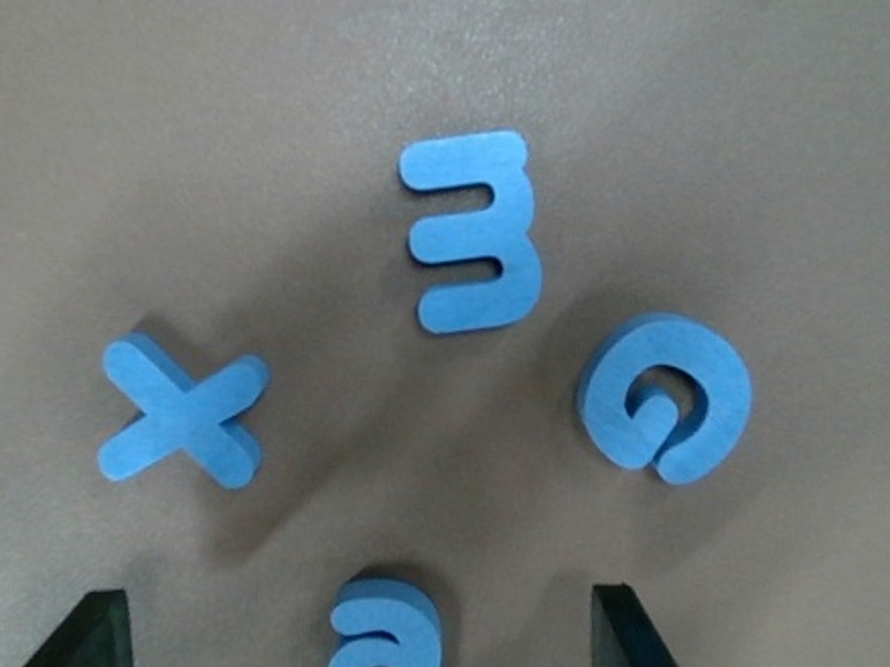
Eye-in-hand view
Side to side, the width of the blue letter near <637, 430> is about 3.2 cm.
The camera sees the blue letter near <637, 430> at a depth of 15.1 cm.
